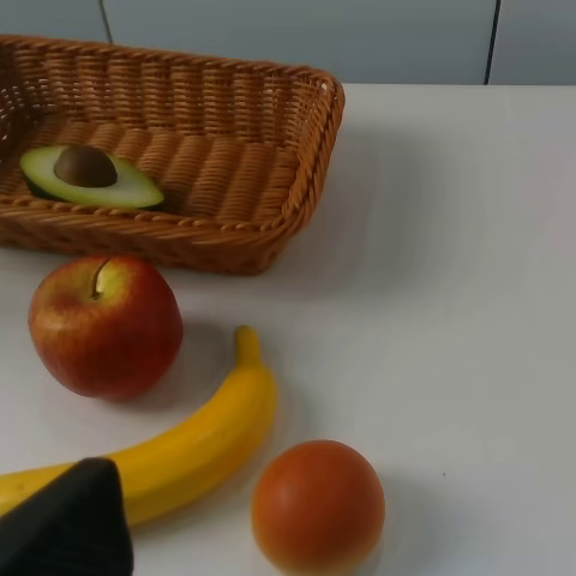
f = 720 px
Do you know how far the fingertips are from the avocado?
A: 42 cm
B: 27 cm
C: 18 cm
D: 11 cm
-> A
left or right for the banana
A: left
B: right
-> A
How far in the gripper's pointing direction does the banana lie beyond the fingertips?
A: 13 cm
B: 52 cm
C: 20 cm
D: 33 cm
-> C
